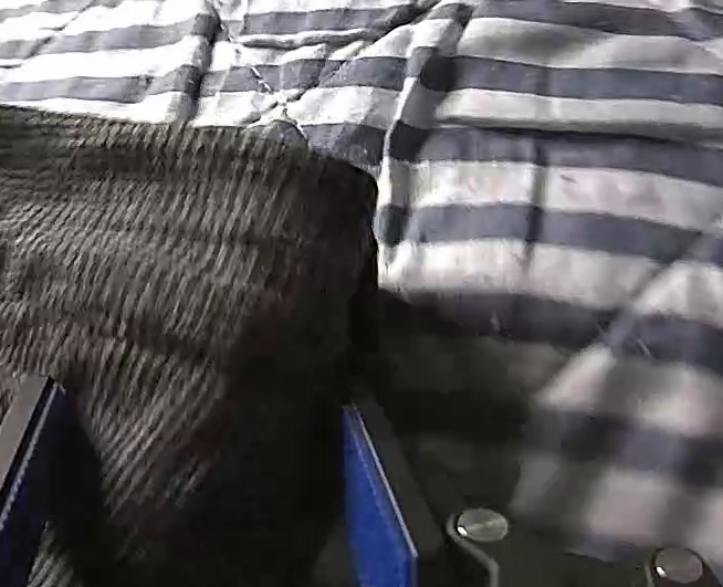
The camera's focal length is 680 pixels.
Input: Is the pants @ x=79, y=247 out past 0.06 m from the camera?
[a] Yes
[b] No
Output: a
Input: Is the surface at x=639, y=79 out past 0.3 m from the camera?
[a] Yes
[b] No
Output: b
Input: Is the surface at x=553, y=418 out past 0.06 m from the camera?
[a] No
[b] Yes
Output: b
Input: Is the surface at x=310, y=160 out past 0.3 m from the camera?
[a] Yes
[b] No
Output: b
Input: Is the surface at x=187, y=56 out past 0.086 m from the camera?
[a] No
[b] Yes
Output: b
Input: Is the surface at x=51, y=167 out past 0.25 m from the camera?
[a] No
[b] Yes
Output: a
